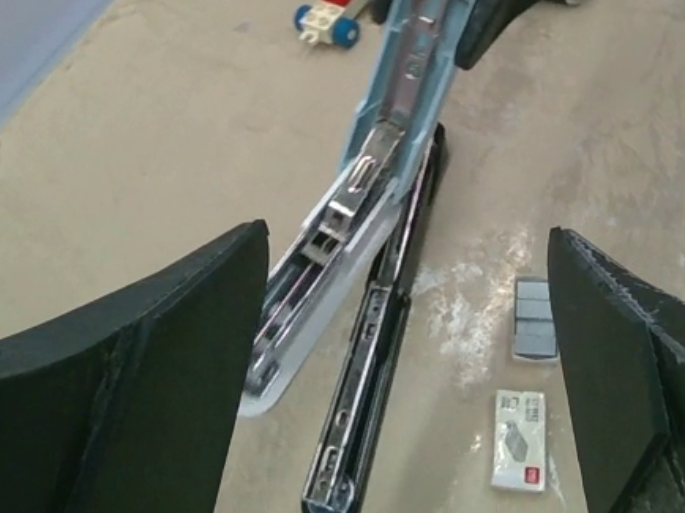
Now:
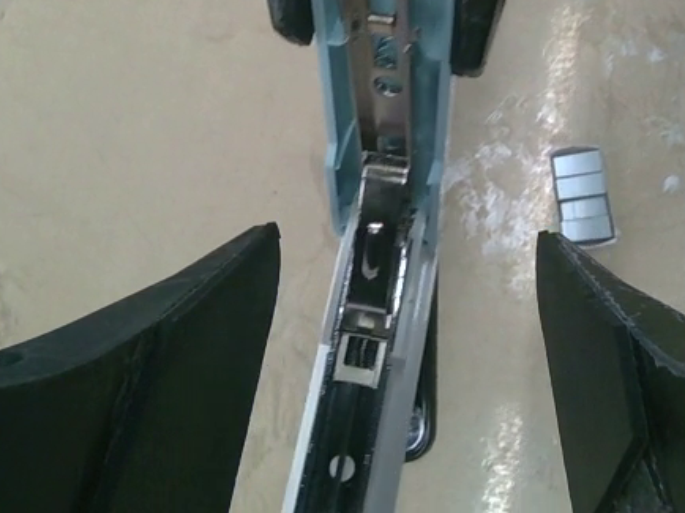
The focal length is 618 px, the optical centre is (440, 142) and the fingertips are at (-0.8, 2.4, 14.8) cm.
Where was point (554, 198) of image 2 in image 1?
[512, 316]
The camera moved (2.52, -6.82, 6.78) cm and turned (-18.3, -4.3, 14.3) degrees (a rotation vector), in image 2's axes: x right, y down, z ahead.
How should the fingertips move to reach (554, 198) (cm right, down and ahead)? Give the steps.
Same point in image 1: (512, 316)
Lens distortion: small
With the camera's turn undone = (512, 316) rotated by (18.3, 4.3, -14.3) degrees = (572, 89)
Disparity in y = 89 - 198 = -109 px
Pixels from centre = 89 - 142 = -53 px
Depth = (focal length * move down - pixels from centre * move ahead) / disparity = (618 * (-6.82) - (-53) * 6.78) / (-109) = (-4214.76 - (-359.34)) / (-109) = -3855.42 / (-109) = 35.4 cm
Right of the camera = (x - centre x) * depth / focal length = (554 - 440) * 35.4 / 618 = 6.5 cm
Down from the camera = (y - centre y) * depth / focal length = (198 - 142) * 35.4 / 618 = 3.2 cm
From the fingertips = (right, down, depth) - fingertips = (6.5, 3.2, 35.4) - (-0.8, 2.4, 14.8) = (7.3, 0.8, 20.6) cm
Would closing now pinch that exact spot? no
